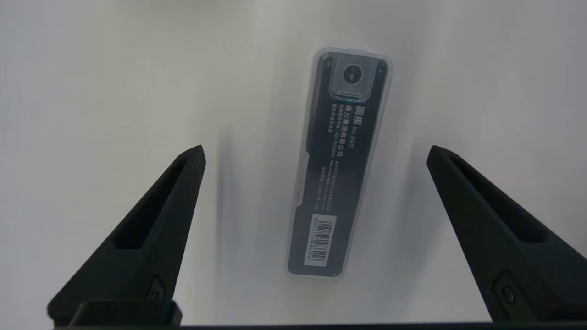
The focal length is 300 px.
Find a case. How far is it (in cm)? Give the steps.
Pixel: (342, 165)
Opposite edges: (301, 159), (365, 169)
Apparent span = sqrt((365 - 301)^2 + (169 - 159)^2) = 65 px
Physical span: about 3.4 cm
Depth = focal length * physical span / apparent span = 300 * 3.4 / 65 = 15.7 cm
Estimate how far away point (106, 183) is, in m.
0.18
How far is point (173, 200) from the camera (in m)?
0.09
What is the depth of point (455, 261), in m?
0.20
